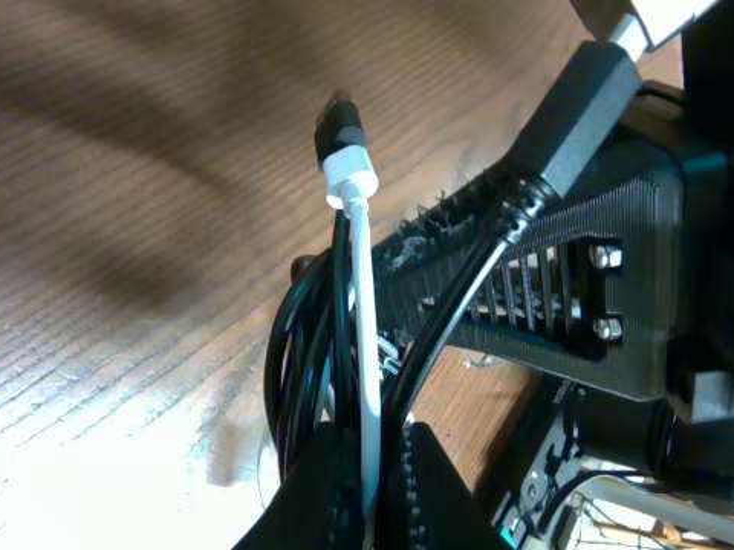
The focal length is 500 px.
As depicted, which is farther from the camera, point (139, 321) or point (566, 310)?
point (139, 321)

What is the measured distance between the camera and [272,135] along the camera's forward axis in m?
0.230

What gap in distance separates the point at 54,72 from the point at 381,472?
17.1 cm

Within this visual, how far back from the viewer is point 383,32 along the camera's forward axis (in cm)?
28.0

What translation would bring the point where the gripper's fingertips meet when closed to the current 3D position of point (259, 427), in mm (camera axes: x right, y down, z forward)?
(-50, 36, 132)

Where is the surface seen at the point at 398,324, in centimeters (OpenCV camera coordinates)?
(0.8, 1.3, 13.2)

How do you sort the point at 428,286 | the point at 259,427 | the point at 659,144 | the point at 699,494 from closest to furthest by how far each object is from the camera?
the point at 659,144, the point at 428,286, the point at 259,427, the point at 699,494

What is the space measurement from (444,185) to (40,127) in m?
0.222

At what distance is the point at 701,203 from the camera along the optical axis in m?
0.098

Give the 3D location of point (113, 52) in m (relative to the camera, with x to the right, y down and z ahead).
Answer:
(-0.092, -0.081, 0.182)

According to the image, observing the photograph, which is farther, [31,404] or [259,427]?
[259,427]

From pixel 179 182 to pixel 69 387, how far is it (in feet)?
0.280

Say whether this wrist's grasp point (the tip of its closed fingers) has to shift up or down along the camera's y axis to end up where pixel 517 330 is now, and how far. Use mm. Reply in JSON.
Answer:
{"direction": "up", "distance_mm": 20}

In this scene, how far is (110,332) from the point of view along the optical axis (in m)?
0.183

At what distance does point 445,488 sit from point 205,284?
6.43 inches

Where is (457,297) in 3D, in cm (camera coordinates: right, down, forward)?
(1.7, 0.4, 9.0)

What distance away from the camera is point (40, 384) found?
16.7cm

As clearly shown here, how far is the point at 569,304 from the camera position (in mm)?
120

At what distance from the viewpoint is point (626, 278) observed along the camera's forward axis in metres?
0.109

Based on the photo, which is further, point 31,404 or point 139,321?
point 139,321

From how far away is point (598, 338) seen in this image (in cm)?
12.1

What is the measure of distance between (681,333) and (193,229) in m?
0.173

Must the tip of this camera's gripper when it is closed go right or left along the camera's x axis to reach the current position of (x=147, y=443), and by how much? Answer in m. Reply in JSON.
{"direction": "left", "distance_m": 0.086}

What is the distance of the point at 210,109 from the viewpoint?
0.208 m

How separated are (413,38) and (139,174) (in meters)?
0.190

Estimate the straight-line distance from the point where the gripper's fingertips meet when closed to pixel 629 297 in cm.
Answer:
6.7

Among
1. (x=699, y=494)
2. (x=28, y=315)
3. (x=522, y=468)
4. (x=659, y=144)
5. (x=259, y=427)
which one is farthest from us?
(x=522, y=468)
